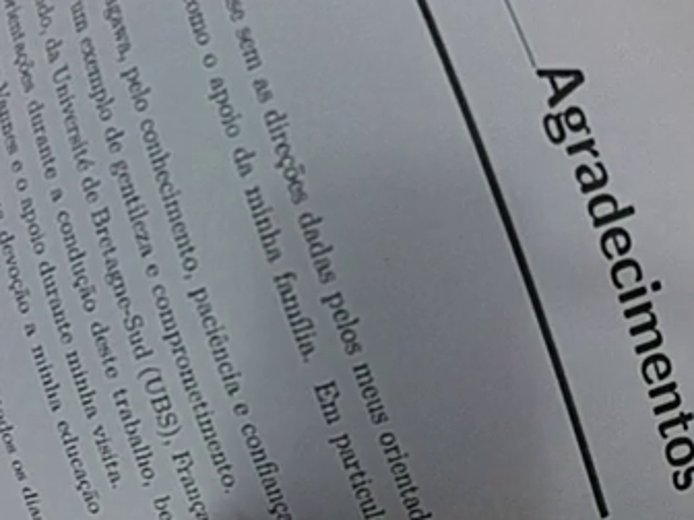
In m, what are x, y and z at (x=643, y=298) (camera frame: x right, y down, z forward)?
(0.039, 0.005, 0.088)

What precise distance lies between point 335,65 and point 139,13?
0.114 ft

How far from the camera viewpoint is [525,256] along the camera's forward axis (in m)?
0.091

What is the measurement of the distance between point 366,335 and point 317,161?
0.081 ft

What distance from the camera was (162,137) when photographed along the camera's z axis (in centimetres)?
10.1

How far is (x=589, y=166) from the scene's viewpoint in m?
0.089

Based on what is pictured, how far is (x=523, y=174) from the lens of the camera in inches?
3.58

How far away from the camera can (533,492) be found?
0.304ft

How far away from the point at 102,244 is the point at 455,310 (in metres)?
0.053

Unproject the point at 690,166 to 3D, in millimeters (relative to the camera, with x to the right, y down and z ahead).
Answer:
(47, -13, 87)

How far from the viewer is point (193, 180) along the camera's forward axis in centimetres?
10.0

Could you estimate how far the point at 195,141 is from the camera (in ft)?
0.327

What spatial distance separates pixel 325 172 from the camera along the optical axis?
0.096 metres

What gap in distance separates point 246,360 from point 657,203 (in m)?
0.061

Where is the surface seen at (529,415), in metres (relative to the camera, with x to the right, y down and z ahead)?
(0.025, 0.021, 0.092)

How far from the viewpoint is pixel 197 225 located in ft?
0.326

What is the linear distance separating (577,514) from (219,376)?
0.179 feet
